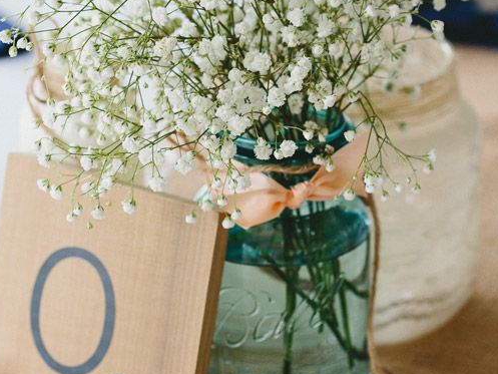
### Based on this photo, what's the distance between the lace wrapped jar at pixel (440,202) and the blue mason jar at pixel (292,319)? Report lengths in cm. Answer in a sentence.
My estimate is 14.6 centimetres.

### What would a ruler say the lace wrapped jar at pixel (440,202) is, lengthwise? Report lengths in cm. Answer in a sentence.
I make the lace wrapped jar at pixel (440,202) about 17.7 centimetres.

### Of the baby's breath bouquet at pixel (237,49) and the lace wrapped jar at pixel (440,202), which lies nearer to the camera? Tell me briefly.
The baby's breath bouquet, I think.

